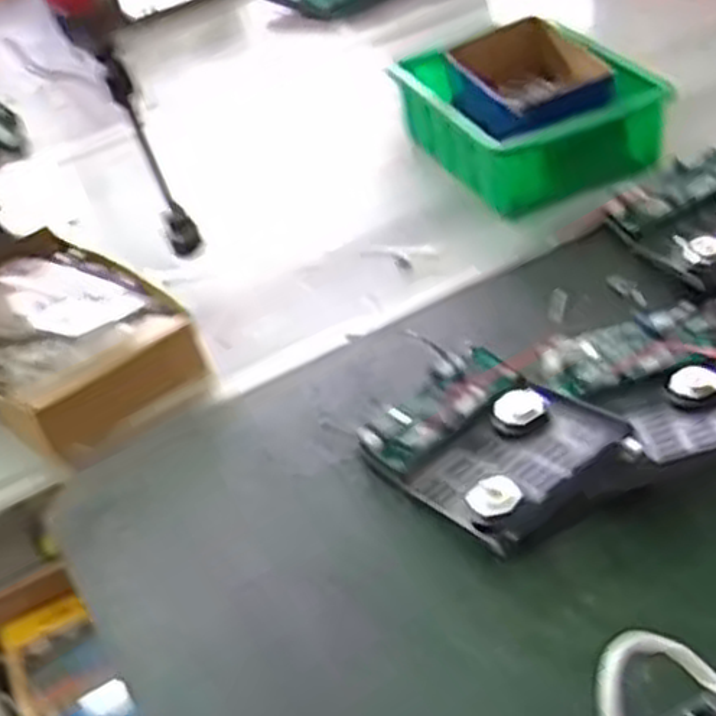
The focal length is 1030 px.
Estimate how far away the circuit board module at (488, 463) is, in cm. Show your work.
Endpoints: (430, 364), (609, 482)
Physical size ≈ 13.5 cm
Apparent size = √((609 - 430)² + (482 - 364)²) = 214 px
Distance = focal length × physical size / apparent size = 1030 × 13.5 / 214 = 65.0 cm
